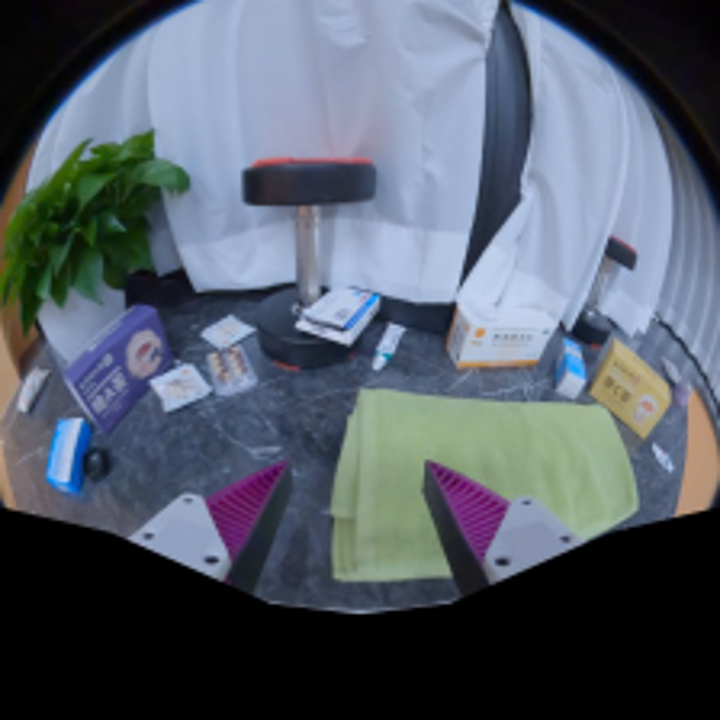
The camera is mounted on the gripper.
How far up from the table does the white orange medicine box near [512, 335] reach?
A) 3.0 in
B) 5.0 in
A) 3.0 in
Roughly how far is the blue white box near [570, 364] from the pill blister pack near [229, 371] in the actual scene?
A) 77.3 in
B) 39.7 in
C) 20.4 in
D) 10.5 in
C) 20.4 in
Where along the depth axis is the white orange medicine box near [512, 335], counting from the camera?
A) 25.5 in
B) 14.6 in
B) 14.6 in
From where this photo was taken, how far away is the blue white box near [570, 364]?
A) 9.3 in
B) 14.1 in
B) 14.1 in
